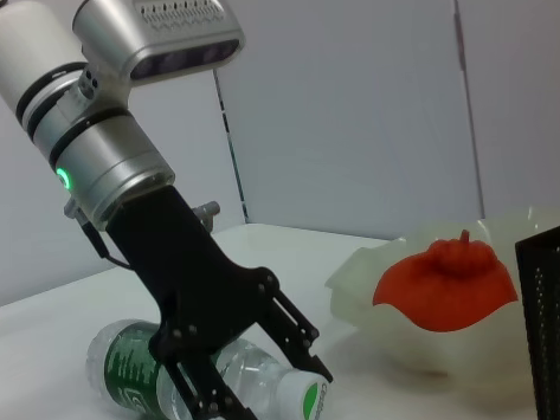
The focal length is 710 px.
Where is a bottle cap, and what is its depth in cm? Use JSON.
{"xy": [303, 392], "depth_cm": 37.6}
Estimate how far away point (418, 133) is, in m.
0.689
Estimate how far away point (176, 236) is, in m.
0.382
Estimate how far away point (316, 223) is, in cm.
87.7
